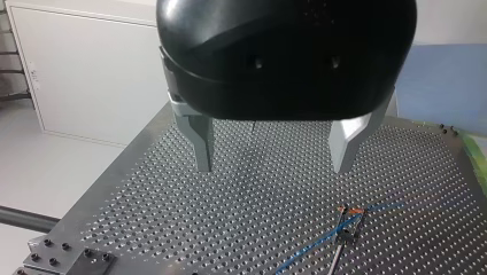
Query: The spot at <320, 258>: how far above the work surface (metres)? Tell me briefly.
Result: Its height is 0.000 meters.
